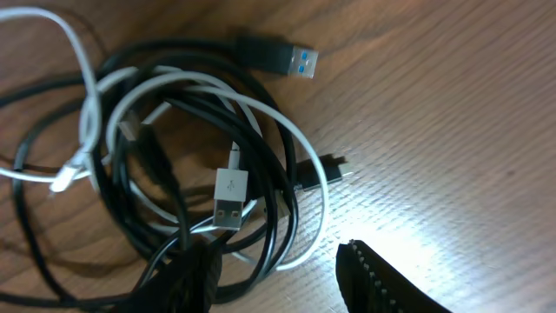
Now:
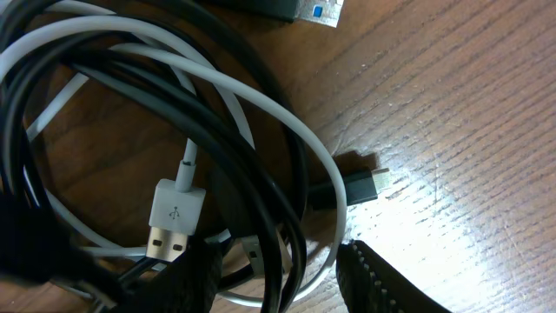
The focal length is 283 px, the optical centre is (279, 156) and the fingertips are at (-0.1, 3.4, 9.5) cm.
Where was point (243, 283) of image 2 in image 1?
[255, 243]
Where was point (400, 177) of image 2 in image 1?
[359, 170]
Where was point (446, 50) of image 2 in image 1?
[381, 91]
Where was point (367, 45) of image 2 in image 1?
[333, 88]
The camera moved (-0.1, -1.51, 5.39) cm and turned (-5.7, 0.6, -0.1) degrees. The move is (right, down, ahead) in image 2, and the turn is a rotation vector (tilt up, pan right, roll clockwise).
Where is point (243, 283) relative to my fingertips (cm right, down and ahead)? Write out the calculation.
In image 1: (255, 243)
Lens distortion: small
Corrected for the turn = (255, 243) rotated by (5.7, -0.6, 0.1) degrees = (253, 213)
Parallax in y = 213 - 283 = -70 px
Pixels from centre = 213 - 156 = 57 px
Depth = (focal length * move down - pixels from centre * move ahead) / parallax = (283 * (-1.51) - 57 * 5.39) / (-70) = (-427.33 - 307.23) / (-70) = -734.56 / (-70) = 10.5 cm
Right of the camera = (x - centre x) * depth / focal length = (243 - 279) * 10.5 / 283 = -1.3 cm
Down from the camera = (y - centre y) * depth / focal length = (283 - 156) * 10.5 / 283 = 4.7 cm
Offset = (right, down, depth) - fingertips = (-1.3, 4.7, 10.5) - (-0.1, 3.4, 9.5) = (-1.2, 1.3, 1.0) cm
Would closing now pinch that exact spot? maybe
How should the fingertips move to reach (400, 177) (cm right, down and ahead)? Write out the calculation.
In image 1: (359, 170)
Lens distortion: small
Corrected for the turn = (359, 170) rotated by (5.7, -0.6, 0.1) degrees = (356, 142)
Parallax in x = 356 - 400 = -44 px
Pixels from centre = 356 - 279 = 77 px
Depth = (focal length * move right - pixels from centre * move ahead) / parallax = (283 * (-0.1) - 77 * 5.39) / (-44) = (-28.3 - 415.03) / (-44) = -443.33 / (-44) = 10.1 cm
Right of the camera = (x - centre x) * depth / focal length = (400 - 279) * 10.1 / 283 = 4.3 cm
Down from the camera = (y - centre y) * depth / focal length = (177 - 156) * 10.1 / 283 = 0.7 cm
Offset = (right, down, depth) - fingertips = (4.3, 0.7, 10.1) - (-0.1, 3.4, 9.5) = (4.4, -2.7, 0.6) cm
Would closing now pinch that exact spot? no
